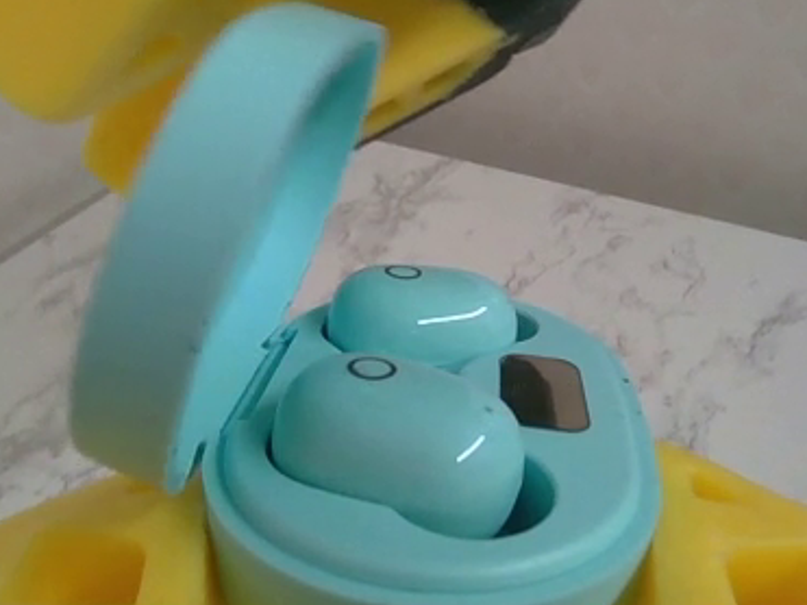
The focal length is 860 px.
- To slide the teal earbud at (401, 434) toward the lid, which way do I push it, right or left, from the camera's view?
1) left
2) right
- 1
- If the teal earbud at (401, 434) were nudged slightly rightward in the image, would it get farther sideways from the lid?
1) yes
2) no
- 1
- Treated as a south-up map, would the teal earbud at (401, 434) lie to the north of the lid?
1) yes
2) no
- 1
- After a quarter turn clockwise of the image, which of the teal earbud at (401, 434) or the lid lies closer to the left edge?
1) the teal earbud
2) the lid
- 1
